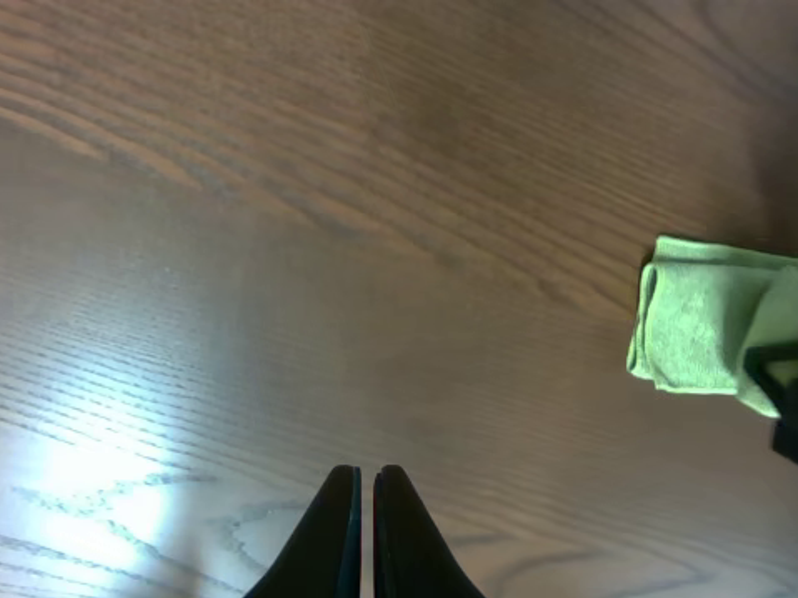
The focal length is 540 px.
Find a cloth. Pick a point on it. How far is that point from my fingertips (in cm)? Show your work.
Where the fingertips would meet: pixel (358, 492), depth ≈ 9.5 cm
Cloth: pixel (728, 299), depth ≈ 42.4 cm
Forward = object depth − fingertip depth = 42.4 − 9.5 = 32.9 cm
Right of the fingertips ≈ 28.9 cm
Down from the fingertips ≈ -3.5 cm
Straight-line distance = √(forward² + right² + down²) = √(32.9² + 28.9² + (-3.5)²) = 43.9 cm
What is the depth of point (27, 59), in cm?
31.8
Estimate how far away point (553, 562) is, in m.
0.422
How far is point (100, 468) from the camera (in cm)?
35.1
